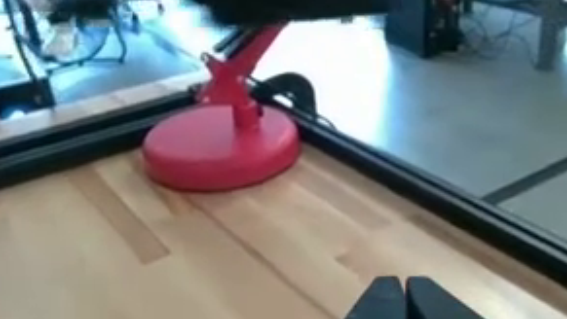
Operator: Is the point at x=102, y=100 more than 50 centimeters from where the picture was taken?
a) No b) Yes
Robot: b
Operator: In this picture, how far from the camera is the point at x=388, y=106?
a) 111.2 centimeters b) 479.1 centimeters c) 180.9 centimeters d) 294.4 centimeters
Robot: d
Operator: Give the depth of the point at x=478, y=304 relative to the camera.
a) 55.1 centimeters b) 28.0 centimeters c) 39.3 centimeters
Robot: c
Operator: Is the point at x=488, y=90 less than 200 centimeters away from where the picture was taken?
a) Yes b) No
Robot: b
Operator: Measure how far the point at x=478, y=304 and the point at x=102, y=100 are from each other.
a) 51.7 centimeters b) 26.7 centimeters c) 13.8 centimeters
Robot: a
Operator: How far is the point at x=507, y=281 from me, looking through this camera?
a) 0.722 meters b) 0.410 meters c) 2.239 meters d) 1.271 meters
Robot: b
